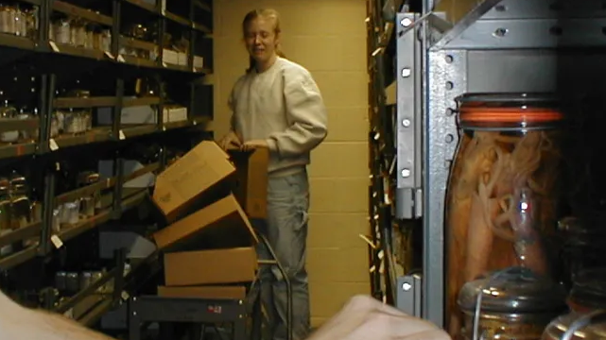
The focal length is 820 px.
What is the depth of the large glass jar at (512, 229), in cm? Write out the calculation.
Edge pixels: (463, 94), (457, 333)
Real span ≈ 31.8 cm
Span in pixels = √((463 - 457)² + (333 - 94)²) = 239 px
Depth = focal length · real span / span in pixels = 820 · 31.8 / 239 = 109.1 cm
